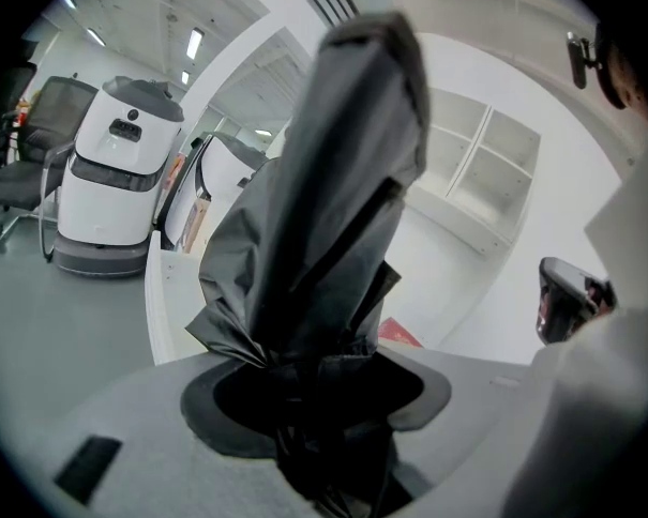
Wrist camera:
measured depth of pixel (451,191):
47.8 cm.
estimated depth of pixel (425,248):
71.3 cm.
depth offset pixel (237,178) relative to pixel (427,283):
20.9 cm.
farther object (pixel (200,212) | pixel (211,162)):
Pixel (211,162).
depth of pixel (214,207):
60.9 cm.
